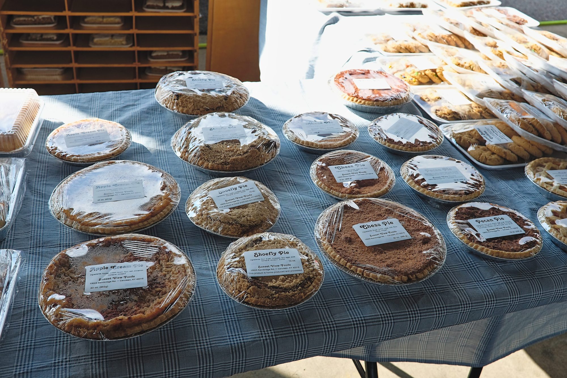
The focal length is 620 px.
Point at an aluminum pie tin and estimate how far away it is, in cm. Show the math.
Location: (371, 280)
Endpoints: (319, 249), (440, 268)
Size in the image = √((440 - 319)² + (268 - 249)²) = 122 px
Physical size ≈ 21.0 cm
Depth = focal length · physical size / size in the image = 620 · 21.0 / 122 = 106.7 cm
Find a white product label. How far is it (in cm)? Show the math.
Location: (115, 276)
Endpoints: (84, 280), (146, 272)
Size in the image = √((146 - 84)² + (280 - 272)²) = 63 px
Physical size ≈ 9.8 cm
Depth = focal length · physical size / size in the image = 620 · 9.8 / 63 = 96.4 cm
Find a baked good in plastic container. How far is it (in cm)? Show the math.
Location: (115, 287)
Endpoints: (38, 299), (194, 273)
Size in the image = √((194 - 38)² + (299 - 273)²) = 158 px
Physical size ≈ 24.4 cm
Depth = focal length · physical size / size in the image = 620 · 24.4 / 158 = 95.7 cm
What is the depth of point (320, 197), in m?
1.275
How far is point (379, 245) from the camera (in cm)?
110.7
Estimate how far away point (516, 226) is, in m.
1.177
